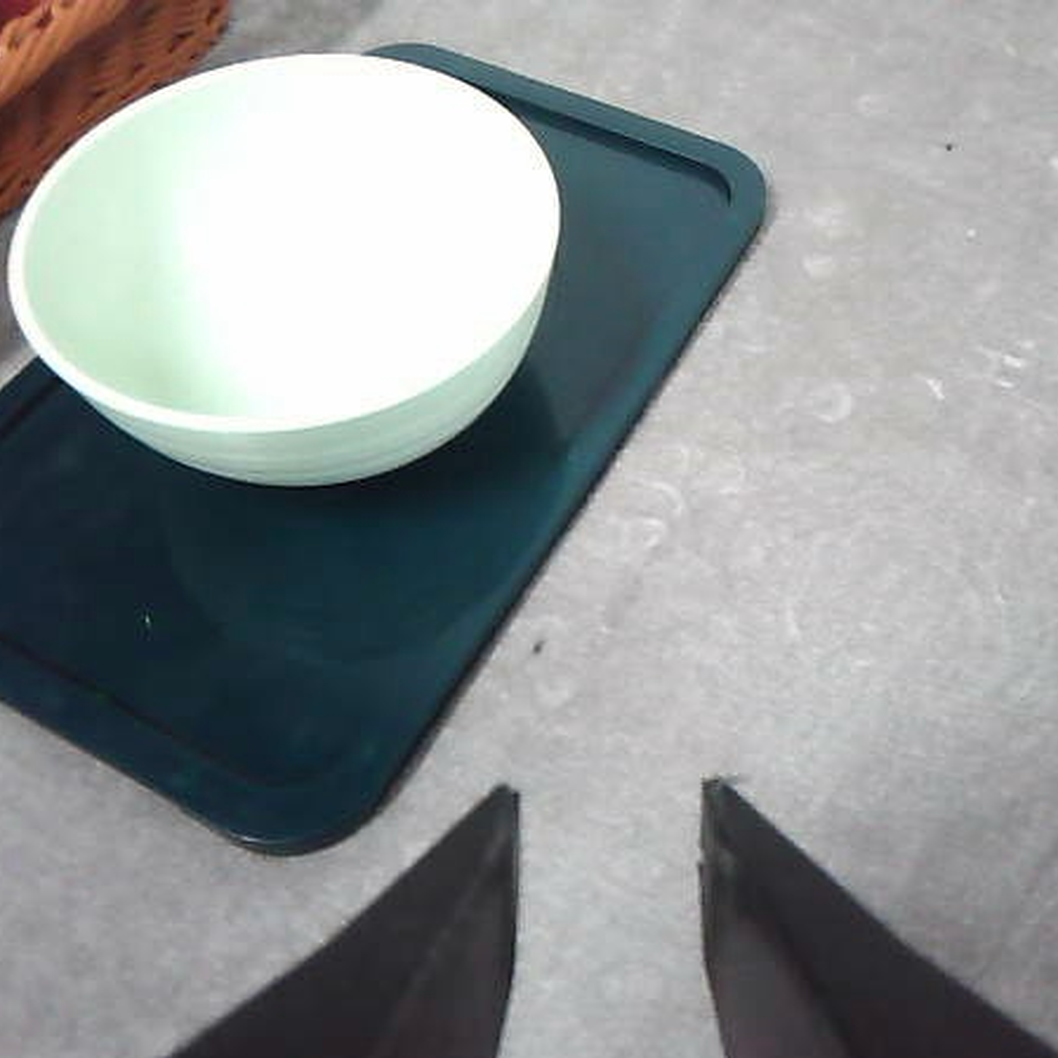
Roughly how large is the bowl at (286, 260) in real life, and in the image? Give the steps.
True span: about 12.4 cm
Opposite edges: (10, 269), (550, 269)
Apparent span = 550 - 10 = 540 px
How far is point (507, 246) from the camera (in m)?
0.286
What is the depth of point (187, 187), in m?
0.296
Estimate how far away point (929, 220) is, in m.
0.356
